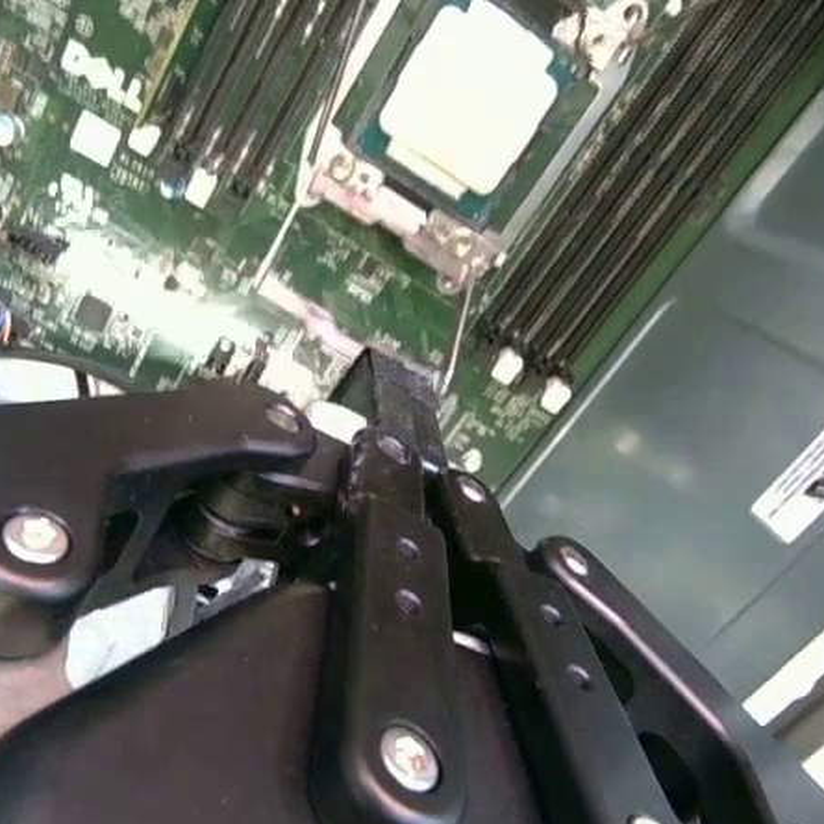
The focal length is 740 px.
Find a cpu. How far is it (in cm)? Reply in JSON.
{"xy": [471, 95], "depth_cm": 22.1}
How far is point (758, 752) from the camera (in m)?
0.096
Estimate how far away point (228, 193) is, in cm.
22.4
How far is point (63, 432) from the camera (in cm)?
8.8
